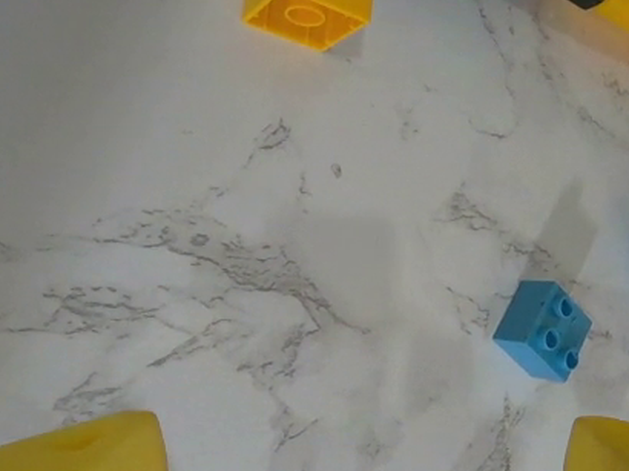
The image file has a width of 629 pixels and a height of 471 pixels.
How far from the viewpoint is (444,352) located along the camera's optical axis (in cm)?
24.0

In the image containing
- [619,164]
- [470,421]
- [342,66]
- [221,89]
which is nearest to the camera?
[221,89]

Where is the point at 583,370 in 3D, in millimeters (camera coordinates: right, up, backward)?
(132, -66, -283)

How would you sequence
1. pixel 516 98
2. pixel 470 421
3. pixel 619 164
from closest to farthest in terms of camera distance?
pixel 470 421, pixel 516 98, pixel 619 164

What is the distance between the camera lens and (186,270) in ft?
0.629

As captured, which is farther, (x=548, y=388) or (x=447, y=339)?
(x=548, y=388)

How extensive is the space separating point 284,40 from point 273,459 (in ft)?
0.472

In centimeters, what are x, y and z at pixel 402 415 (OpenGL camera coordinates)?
(3.4, -7.0, -22.9)

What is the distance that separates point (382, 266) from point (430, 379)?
0.051 m

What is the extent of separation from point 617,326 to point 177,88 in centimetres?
24.3

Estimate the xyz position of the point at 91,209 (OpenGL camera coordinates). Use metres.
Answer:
(-0.064, 0.007, -0.179)

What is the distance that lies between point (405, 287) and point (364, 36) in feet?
0.318

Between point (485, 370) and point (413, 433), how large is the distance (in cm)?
4.4

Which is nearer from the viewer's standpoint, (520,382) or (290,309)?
(290,309)

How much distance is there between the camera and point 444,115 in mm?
246

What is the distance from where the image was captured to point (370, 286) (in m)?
0.224

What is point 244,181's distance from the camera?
0.664 ft

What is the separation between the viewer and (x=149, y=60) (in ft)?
0.622

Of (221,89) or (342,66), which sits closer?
(221,89)

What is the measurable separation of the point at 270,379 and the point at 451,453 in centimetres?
9.0

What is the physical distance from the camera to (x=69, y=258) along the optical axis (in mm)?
176

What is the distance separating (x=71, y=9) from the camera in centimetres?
17.9

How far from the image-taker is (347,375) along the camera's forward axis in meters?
0.218
